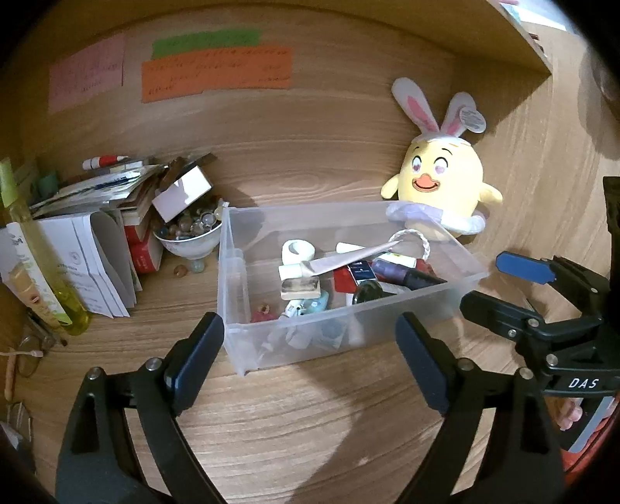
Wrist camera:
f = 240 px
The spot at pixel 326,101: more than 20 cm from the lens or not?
yes
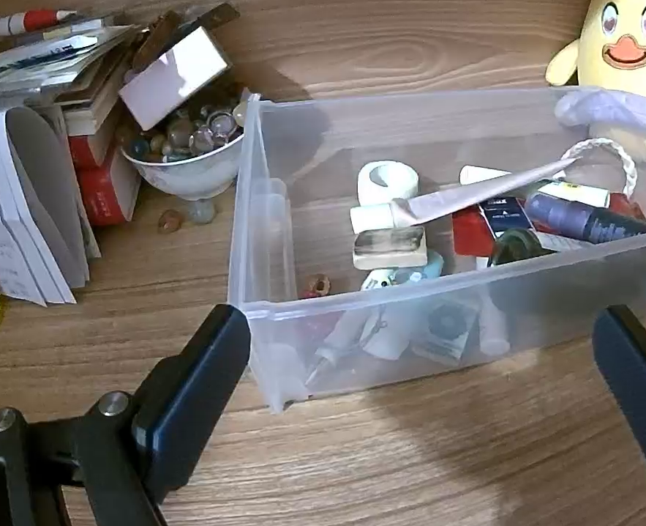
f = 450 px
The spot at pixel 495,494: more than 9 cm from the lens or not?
yes
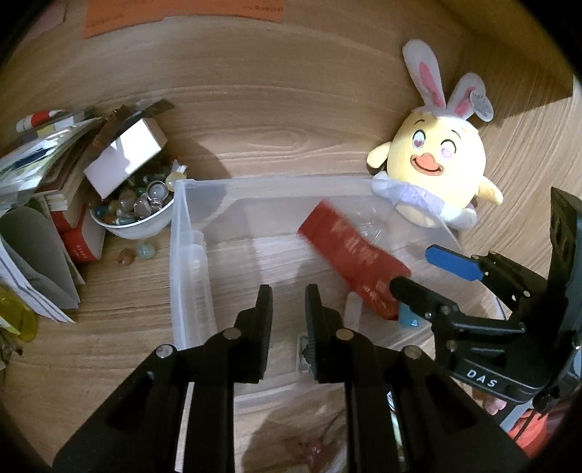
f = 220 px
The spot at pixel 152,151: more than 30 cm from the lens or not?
no
